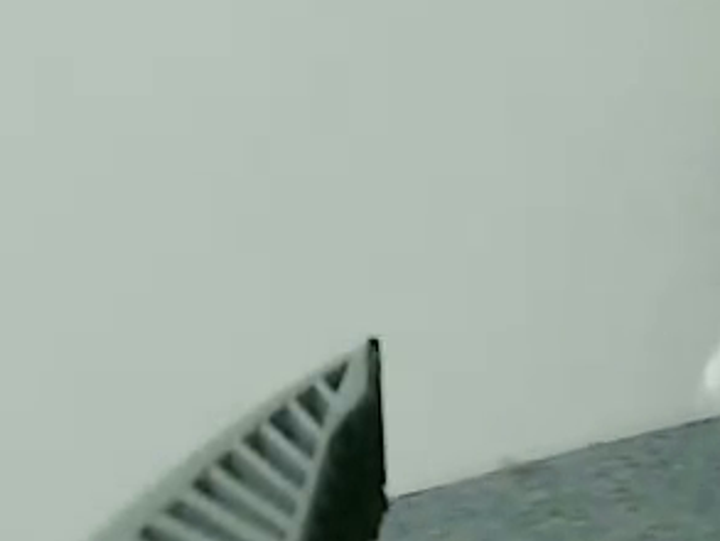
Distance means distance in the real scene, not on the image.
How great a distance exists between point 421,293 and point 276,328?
68 mm

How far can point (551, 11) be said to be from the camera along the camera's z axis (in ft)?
1.51

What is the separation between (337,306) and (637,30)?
0.605 feet

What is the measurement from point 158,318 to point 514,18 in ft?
0.68

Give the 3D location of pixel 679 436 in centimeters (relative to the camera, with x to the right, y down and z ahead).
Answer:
(14.4, 7.6, 49.7)

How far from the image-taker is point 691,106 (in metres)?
0.48

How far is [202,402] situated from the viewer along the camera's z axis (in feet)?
1.76

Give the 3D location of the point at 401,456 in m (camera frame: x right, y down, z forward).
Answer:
(0.021, 0.091, 0.556)

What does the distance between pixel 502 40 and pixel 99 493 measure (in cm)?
28.5

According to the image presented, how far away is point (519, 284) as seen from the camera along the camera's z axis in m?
0.52

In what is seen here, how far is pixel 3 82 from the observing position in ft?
1.52

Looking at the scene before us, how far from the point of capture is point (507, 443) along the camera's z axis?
0.56m

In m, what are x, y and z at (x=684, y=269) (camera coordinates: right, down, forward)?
(0.155, 0.000, 0.521)

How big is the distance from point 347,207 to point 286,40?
80mm

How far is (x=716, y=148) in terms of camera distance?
494 mm

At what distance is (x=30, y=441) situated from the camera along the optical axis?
21.27 inches

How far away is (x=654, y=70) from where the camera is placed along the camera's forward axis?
1.555 feet

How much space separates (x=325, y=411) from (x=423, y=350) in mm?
422
